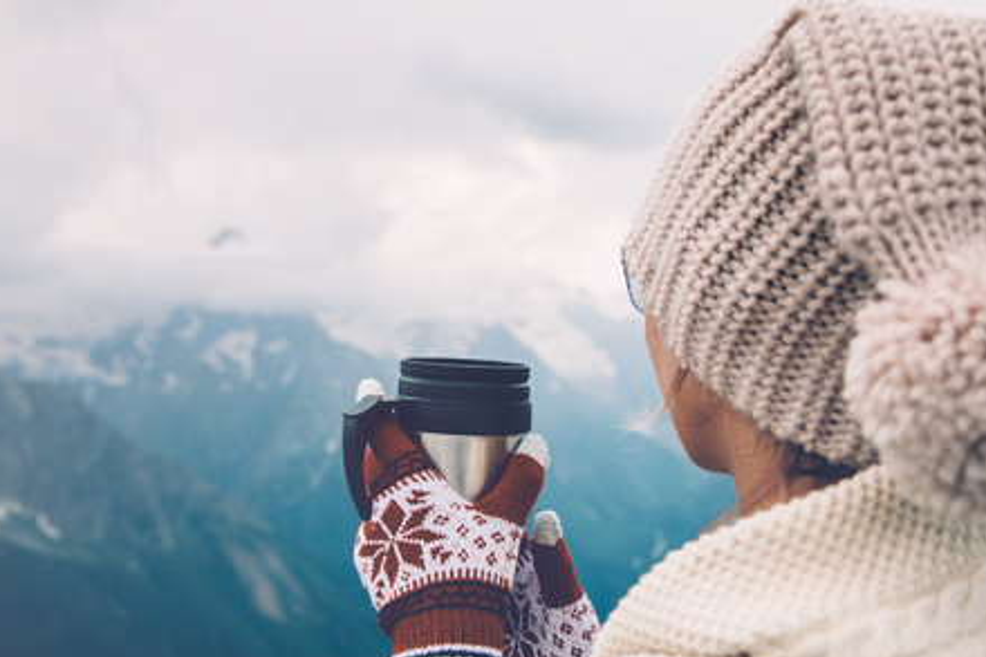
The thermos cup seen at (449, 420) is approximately 0.092 m in width.
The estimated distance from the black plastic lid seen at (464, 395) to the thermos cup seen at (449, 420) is 0.019 m.
